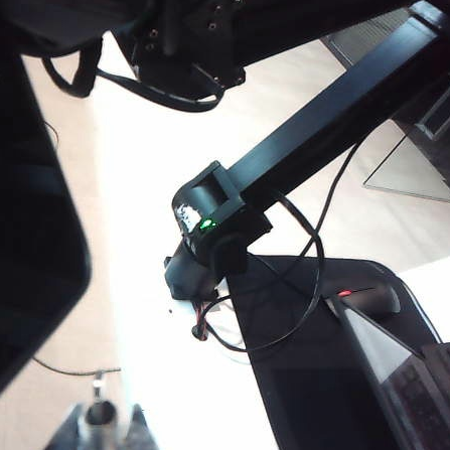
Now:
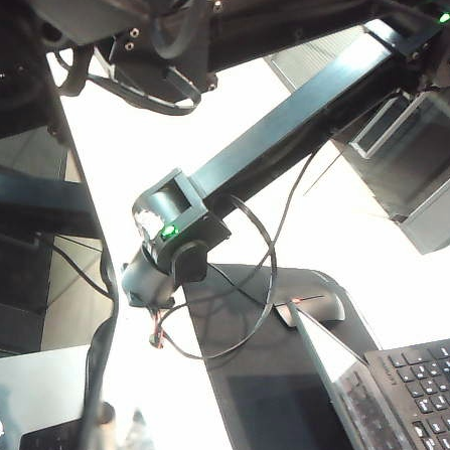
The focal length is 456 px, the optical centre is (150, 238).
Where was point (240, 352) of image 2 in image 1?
[285, 345]
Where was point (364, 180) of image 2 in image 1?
[434, 163]
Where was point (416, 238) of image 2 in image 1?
out of view
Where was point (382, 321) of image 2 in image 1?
[442, 314]
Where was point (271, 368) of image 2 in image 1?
[318, 362]
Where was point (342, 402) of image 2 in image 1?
[387, 397]
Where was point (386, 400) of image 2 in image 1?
[442, 395]
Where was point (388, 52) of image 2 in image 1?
[434, 35]
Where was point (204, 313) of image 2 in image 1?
[249, 305]
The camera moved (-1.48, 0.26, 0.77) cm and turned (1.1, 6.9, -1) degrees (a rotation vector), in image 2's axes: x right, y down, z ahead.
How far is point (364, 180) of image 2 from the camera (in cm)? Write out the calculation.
Match in image 1: (434, 163)
Lens distortion: small
Without the rotation = (434, 163) rotated by (-1.1, -6.9, 1) degrees = (363, 181)
Shift in x = 363 − 364 = -1 px, too small to triangulate
Estimated depth ≈ 296.4 cm
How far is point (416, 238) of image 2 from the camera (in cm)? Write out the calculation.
Match in image 1: out of view, so can't triangulate
Estimated depth ≈ 283.4 cm
